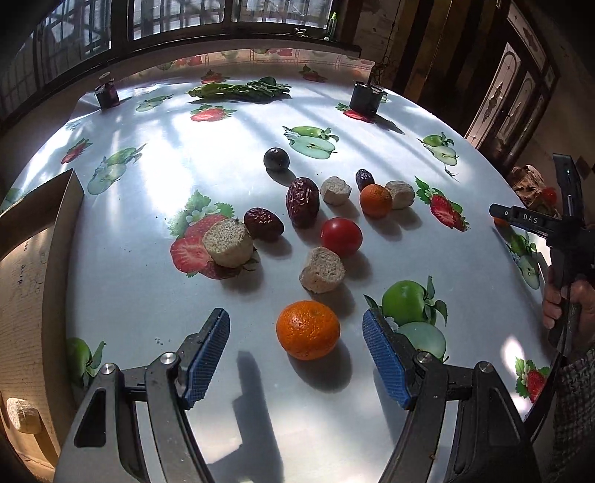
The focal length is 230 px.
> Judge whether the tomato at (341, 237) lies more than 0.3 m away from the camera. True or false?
false
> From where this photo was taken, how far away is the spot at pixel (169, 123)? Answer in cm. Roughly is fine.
About 27 cm.
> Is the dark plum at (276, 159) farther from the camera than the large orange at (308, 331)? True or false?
true
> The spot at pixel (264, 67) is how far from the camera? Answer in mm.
Depth: 467 mm.
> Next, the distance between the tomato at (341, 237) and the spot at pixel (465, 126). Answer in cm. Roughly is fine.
That's roughly 269 cm.
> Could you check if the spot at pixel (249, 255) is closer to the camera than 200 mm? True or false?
true
